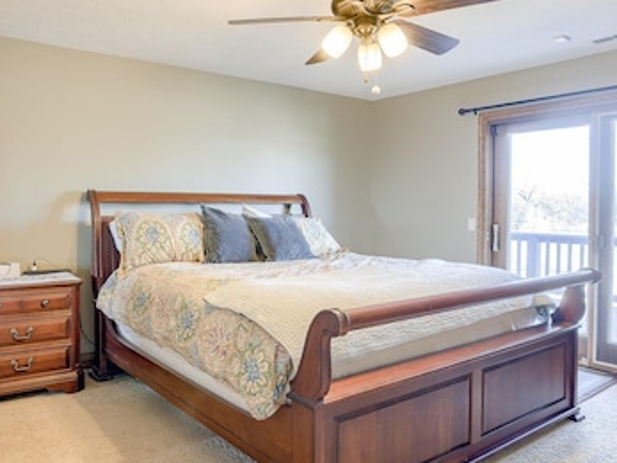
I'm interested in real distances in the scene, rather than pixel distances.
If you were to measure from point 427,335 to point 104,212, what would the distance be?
2.77 meters

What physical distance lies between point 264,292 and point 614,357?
11.2 feet

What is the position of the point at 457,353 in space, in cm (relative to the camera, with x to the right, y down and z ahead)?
(71, 59, 259)

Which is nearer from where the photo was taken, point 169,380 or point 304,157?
point 169,380

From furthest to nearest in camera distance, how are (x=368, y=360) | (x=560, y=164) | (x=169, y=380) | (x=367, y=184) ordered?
(x=367, y=184), (x=560, y=164), (x=169, y=380), (x=368, y=360)

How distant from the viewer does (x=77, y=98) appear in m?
3.89

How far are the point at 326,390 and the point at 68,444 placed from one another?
170 cm

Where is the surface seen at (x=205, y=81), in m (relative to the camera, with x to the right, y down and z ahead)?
(-0.96, -1.38, 4.59)

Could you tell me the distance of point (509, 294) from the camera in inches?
101

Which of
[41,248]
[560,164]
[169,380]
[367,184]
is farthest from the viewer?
[367,184]

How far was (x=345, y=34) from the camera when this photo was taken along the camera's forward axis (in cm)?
259

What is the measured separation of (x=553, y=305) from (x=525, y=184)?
6.67ft

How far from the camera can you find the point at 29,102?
366 centimetres

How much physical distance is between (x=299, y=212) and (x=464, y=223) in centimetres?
163

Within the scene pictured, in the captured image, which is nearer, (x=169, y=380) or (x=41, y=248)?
(x=169, y=380)

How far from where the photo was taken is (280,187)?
5.20 m

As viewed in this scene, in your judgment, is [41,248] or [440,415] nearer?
[440,415]

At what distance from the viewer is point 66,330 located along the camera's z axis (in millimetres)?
3454

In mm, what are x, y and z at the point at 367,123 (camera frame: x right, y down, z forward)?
(652, -1247, 5982)

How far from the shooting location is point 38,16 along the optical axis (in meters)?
3.20

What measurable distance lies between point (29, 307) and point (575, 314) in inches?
137

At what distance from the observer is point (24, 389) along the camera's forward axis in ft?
10.7

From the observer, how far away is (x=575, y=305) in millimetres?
3257
